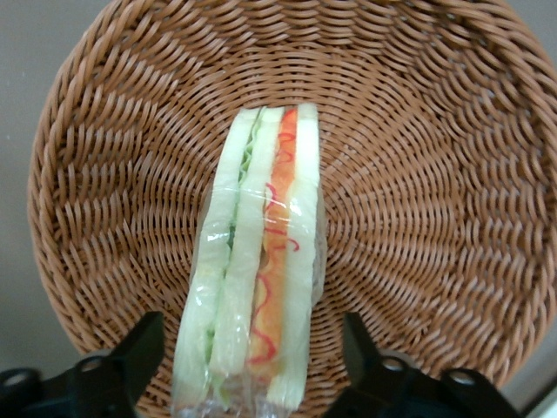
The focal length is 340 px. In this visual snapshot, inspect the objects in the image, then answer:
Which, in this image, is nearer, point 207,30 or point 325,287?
point 207,30

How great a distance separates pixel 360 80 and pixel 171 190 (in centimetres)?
13.6

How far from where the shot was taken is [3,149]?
0.233 meters

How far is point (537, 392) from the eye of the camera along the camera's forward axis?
10.10 inches

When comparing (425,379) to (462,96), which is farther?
(462,96)

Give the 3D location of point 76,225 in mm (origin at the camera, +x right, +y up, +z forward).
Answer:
(-121, -7, 198)

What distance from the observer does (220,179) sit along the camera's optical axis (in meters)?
0.163

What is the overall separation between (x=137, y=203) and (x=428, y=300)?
20.5 centimetres

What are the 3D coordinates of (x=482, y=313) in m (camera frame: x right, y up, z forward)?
(0.122, -0.060, 0.202)

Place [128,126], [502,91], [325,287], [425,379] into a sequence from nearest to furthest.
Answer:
[425,379] → [502,91] → [128,126] → [325,287]

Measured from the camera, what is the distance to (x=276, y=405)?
119mm

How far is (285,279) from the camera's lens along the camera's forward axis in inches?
5.36

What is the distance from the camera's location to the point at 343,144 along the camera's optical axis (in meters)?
0.211

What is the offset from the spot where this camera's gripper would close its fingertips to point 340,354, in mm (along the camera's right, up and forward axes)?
(55, -49, 78)

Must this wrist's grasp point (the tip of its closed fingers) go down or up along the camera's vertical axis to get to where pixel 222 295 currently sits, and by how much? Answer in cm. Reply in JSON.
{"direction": "up", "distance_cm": 2.1}

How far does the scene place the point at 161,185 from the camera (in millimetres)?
217

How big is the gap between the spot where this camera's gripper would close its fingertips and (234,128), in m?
0.101

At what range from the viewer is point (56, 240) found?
0.622 feet

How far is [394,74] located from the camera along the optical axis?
201mm

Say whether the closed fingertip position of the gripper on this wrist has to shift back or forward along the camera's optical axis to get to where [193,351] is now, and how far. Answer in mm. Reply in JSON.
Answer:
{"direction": "back", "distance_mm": 43}

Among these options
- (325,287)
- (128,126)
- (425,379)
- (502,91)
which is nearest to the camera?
(425,379)

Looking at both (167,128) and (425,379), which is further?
(167,128)

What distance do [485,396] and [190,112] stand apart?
19.7 cm

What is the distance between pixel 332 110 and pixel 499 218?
0.385ft

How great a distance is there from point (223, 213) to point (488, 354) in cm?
17.1

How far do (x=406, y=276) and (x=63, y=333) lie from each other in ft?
0.850

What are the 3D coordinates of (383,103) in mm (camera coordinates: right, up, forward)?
(62, 67, 204)
